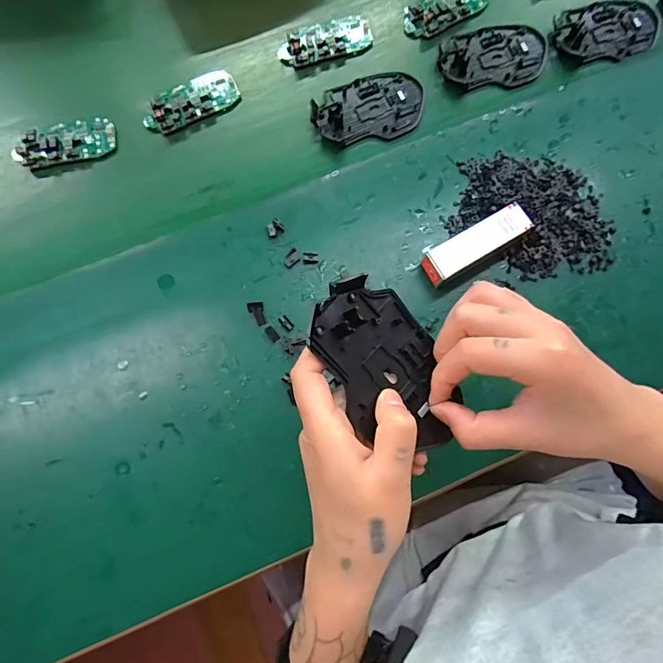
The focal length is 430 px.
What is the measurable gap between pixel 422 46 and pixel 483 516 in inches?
18.89

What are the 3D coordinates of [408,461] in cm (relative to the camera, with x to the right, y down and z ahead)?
(4.1, 7.0, 23.2)

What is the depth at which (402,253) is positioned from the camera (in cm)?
39.5

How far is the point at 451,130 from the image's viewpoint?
422mm

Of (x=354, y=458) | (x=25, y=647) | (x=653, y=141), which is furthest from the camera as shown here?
(x=653, y=141)

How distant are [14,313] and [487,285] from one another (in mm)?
399

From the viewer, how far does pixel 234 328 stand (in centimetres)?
37.8

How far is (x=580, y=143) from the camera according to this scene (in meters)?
0.42

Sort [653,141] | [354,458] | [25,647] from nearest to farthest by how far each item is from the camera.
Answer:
[354,458]
[25,647]
[653,141]

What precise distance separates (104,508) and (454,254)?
1.165ft

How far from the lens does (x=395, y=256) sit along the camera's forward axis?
39.5 cm

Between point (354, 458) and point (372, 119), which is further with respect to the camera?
point (372, 119)

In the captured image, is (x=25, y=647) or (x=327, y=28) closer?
(x=25, y=647)

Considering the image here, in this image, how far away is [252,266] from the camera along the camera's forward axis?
0.39m

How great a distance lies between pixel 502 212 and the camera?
378mm

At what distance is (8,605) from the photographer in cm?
33.9

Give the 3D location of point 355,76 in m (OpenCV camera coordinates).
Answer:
(0.025, -0.261, 0.442)

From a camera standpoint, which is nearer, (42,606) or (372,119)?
(42,606)

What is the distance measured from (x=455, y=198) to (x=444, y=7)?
0.729 ft

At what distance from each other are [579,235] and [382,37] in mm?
291

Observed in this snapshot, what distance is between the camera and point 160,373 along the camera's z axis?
0.37 meters

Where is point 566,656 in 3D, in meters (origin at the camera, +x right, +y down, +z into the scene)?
(0.112, 0.155, 0.206)

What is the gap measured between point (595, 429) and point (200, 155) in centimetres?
40.2
